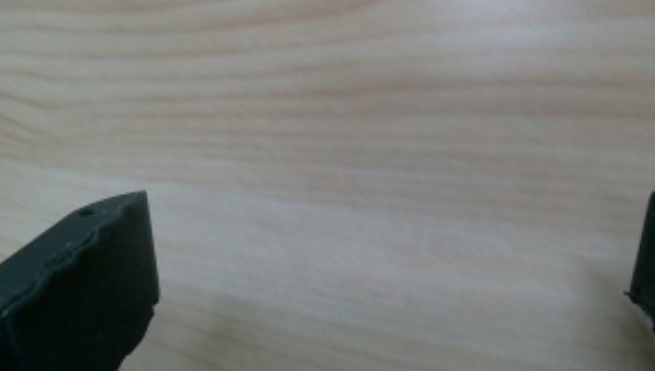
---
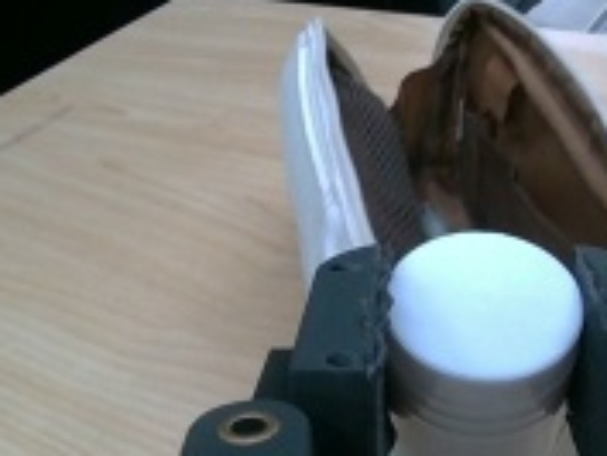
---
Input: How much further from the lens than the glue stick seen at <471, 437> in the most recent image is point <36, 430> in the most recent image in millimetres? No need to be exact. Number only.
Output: 230
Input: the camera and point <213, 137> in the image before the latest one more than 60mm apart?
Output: Yep.
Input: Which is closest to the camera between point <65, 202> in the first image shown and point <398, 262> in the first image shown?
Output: point <398, 262> in the first image shown
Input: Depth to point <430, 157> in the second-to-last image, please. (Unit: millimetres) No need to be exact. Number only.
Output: 121
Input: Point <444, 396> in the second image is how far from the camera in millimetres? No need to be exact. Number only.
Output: 85
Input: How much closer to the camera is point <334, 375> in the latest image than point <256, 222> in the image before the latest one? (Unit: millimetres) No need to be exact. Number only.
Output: 46
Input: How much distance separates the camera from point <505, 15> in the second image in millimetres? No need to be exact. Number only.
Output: 285
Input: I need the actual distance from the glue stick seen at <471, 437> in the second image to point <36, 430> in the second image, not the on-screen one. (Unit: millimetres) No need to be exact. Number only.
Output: 269
